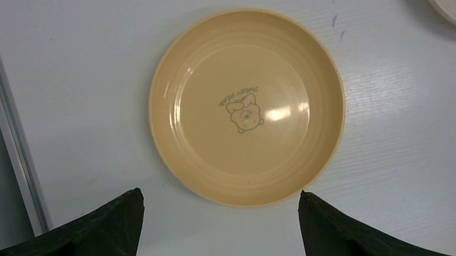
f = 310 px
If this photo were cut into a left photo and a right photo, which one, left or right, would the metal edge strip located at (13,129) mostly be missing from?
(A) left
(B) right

B

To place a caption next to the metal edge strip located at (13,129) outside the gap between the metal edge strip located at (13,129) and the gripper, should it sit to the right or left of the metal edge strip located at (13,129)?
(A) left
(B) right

A

